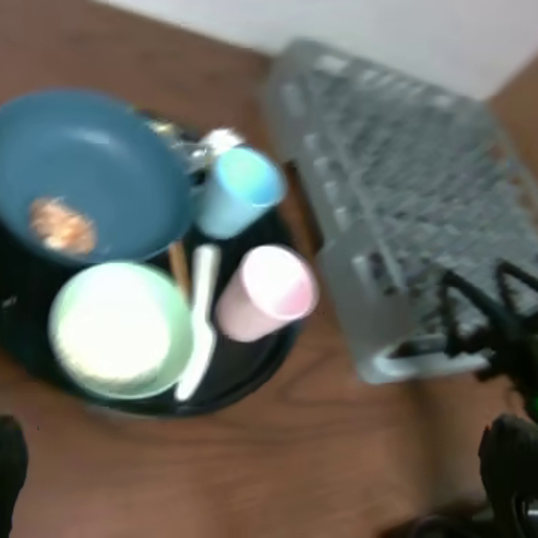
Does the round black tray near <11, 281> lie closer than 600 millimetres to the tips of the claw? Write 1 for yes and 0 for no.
1
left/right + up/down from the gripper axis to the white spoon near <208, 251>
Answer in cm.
5.3 centimetres to the left, 14.4 centimetres down
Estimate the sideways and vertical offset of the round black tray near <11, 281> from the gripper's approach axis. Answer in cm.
21.0 centimetres to the left, 11.9 centimetres down
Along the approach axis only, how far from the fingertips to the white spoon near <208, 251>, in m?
0.414 metres
